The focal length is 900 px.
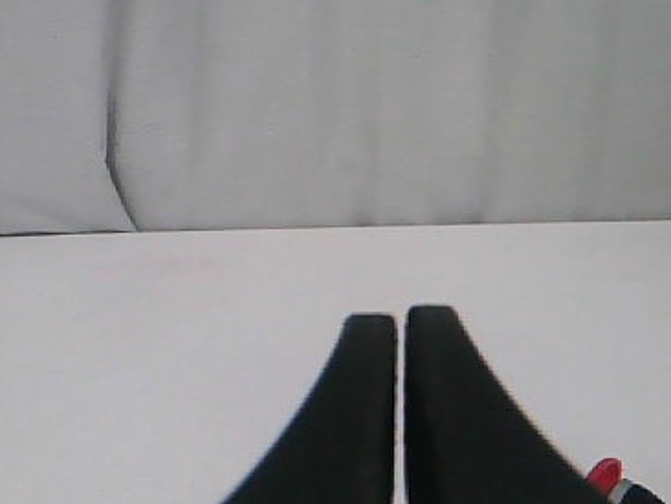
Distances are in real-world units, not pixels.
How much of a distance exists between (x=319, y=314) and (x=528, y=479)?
0.504 meters

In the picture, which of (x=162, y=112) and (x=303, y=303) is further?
(x=162, y=112)

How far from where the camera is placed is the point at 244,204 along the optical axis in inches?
26.85

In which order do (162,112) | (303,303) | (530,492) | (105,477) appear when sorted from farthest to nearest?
(162,112), (303,303), (105,477), (530,492)

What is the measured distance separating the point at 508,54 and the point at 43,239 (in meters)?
0.366

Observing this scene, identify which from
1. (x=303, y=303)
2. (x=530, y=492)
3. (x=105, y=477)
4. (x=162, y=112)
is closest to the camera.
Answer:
(x=530, y=492)

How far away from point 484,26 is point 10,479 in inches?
15.43

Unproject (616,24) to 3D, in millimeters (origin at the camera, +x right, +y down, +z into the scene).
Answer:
(196, -157, 600)

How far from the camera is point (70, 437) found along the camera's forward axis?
0.486 metres

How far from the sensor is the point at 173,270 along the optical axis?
2.101 ft

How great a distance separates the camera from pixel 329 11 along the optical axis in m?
0.602

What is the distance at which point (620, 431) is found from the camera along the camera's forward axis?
0.468m

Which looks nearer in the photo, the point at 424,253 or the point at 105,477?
the point at 105,477

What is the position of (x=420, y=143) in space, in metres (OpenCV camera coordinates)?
(0.062, -0.079, 0.654)

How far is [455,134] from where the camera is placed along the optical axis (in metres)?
0.649

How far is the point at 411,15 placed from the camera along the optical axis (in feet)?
1.974

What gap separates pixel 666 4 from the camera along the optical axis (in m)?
0.593

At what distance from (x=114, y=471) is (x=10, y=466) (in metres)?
0.052

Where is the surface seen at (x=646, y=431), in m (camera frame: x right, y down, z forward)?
(0.160, 0.092, 0.467)

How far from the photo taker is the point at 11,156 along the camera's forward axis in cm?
65.3

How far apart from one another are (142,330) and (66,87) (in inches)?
7.17

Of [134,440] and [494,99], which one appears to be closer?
[134,440]

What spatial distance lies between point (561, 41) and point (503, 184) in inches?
4.69
